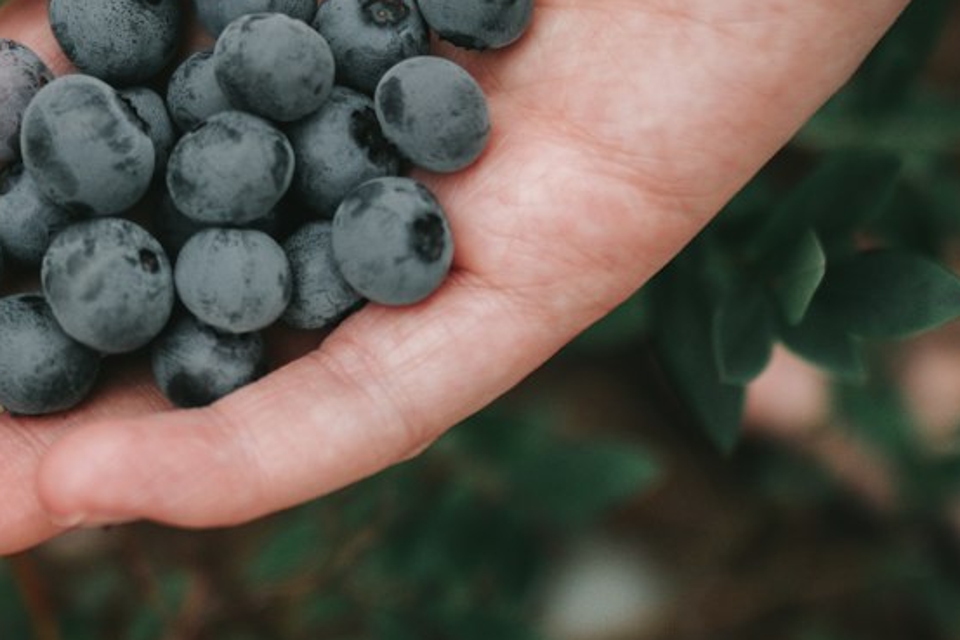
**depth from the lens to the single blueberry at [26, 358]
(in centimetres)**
25.9

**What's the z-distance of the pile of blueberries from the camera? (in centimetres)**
26.6

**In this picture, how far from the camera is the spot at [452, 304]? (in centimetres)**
26.7

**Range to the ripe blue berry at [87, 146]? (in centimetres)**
26.3

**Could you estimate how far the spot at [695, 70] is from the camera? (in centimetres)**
27.3

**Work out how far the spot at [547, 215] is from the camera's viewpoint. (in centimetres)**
27.1

